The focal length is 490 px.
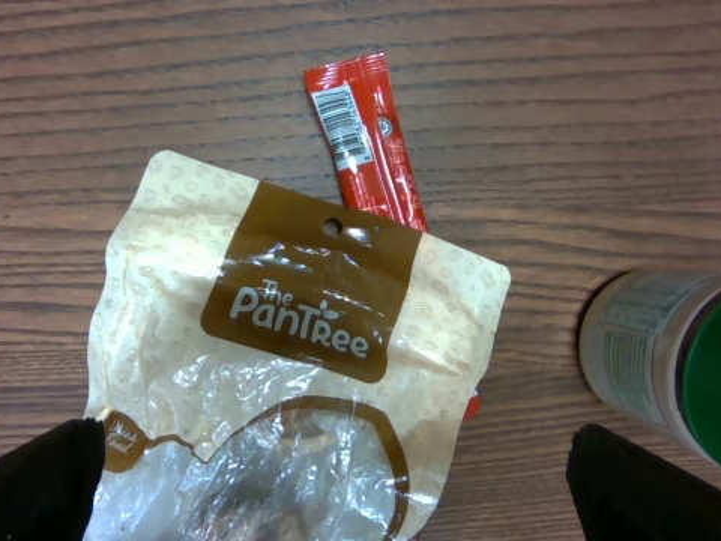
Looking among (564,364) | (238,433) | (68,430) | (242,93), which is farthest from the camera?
(564,364)

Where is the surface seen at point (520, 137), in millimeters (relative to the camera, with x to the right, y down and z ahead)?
(68, -57, 211)

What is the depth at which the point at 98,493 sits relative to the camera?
6.93 inches

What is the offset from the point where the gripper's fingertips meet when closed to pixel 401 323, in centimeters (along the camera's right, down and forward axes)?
(2.0, -1.4, 9.3)

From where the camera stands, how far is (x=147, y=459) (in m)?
0.17

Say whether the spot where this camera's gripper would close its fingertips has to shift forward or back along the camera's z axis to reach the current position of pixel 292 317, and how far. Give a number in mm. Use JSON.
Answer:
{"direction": "forward", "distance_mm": 82}

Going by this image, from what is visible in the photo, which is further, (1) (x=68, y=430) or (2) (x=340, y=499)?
(2) (x=340, y=499)

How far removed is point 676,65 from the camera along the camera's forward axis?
0.714 feet

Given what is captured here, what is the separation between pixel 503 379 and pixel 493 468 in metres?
0.04

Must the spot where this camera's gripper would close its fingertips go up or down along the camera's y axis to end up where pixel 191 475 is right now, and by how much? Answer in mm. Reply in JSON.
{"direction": "down", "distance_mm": 42}

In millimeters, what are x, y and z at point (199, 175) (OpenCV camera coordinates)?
(-64, -38, 191)

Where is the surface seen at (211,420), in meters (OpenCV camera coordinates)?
(-0.054, 0.054, 0.174)

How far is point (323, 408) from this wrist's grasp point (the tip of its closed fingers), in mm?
83

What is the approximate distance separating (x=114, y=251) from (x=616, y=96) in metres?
0.22

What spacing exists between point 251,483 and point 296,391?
1.60 inches

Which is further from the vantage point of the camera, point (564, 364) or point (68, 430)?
point (564, 364)

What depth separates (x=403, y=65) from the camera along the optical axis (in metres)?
0.20

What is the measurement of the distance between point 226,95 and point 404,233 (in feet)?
0.30

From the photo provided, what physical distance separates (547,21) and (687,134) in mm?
80

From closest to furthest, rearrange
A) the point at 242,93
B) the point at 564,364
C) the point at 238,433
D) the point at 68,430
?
the point at 68,430 < the point at 238,433 < the point at 242,93 < the point at 564,364

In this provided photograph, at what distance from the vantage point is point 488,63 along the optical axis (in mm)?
207

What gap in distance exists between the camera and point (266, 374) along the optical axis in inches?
6.78

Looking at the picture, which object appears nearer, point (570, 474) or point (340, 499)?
point (570, 474)

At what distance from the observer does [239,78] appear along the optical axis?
0.20m

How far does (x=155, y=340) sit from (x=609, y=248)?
192mm

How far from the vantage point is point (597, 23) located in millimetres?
212

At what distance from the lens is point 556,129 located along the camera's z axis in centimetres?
21.3
